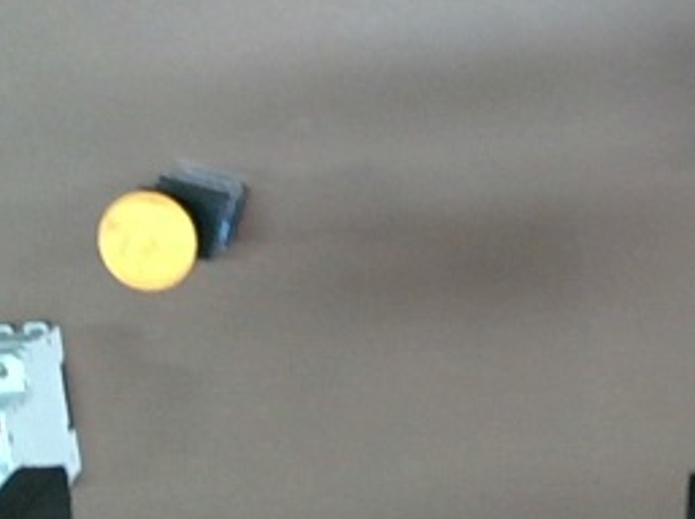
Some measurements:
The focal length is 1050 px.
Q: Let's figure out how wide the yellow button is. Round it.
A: Around 4 centimetres across.
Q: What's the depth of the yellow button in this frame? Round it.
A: I'd say 41 centimetres.
